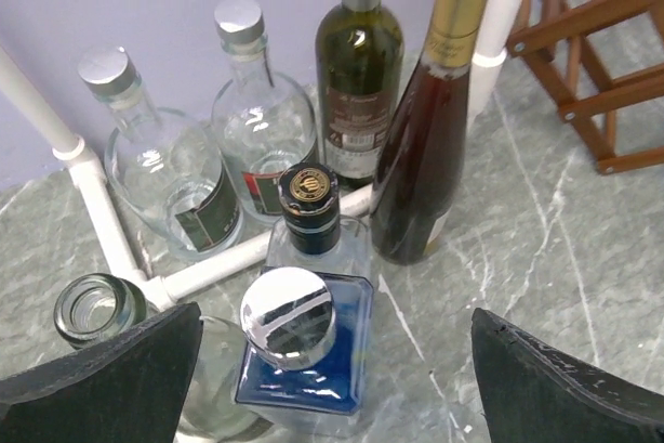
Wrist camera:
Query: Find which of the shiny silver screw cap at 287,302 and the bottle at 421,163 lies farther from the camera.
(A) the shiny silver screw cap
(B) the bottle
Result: B
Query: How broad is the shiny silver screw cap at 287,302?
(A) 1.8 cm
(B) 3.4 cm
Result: B
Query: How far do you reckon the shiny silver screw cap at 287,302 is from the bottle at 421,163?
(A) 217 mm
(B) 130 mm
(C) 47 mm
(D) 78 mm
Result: A
